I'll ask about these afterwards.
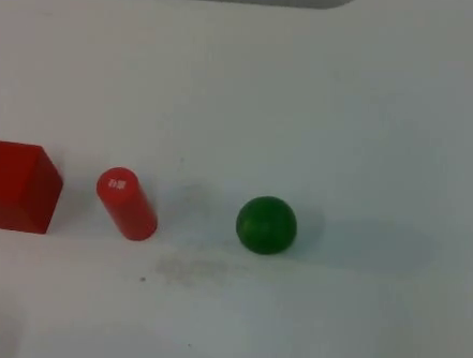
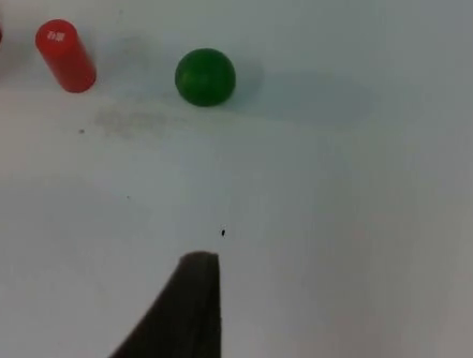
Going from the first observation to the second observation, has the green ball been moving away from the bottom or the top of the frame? the bottom
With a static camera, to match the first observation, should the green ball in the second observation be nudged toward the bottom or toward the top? toward the bottom
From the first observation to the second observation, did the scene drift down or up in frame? up
